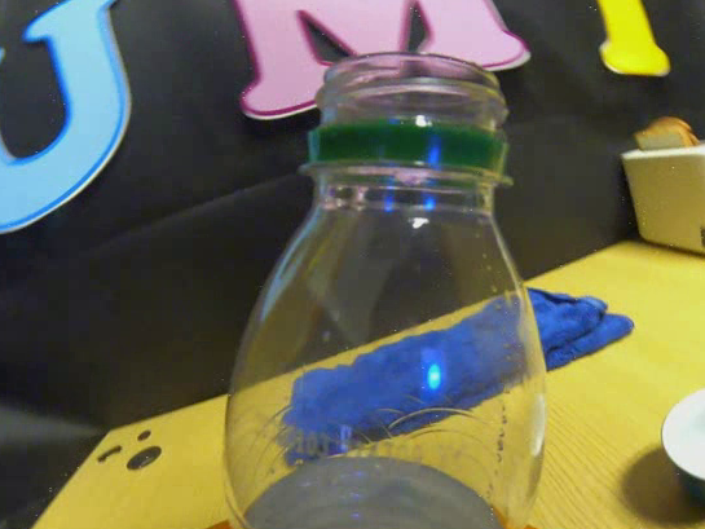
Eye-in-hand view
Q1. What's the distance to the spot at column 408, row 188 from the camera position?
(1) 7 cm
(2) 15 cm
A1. (1)

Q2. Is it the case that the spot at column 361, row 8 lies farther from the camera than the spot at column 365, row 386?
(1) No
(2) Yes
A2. (2)

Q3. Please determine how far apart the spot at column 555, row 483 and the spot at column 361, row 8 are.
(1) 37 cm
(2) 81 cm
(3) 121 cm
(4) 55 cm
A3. (4)

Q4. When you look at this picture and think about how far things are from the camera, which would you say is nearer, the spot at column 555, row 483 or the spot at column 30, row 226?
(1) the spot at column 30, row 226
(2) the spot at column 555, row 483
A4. (2)

